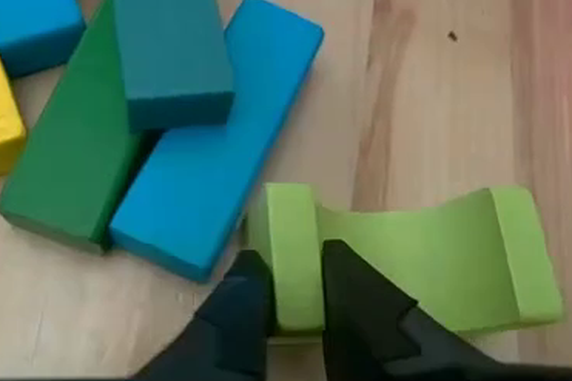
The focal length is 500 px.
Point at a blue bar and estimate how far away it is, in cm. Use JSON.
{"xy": [178, 216], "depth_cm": 10.7}
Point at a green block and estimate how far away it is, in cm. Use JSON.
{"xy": [77, 162], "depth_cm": 10.8}
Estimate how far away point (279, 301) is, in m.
0.090
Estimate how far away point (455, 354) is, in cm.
6.2
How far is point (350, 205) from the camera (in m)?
0.130
